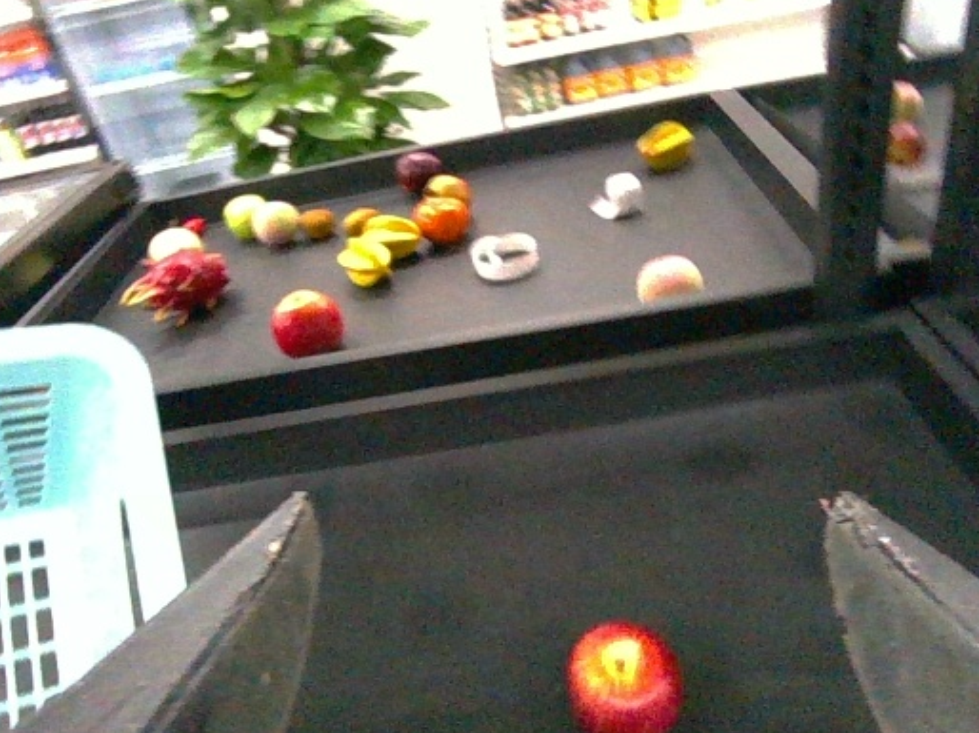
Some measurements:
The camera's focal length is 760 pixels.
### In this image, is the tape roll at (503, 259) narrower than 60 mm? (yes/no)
No.

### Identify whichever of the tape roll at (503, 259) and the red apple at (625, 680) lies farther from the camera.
tape roll

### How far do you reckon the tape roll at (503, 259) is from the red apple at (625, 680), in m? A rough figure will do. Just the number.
0.69

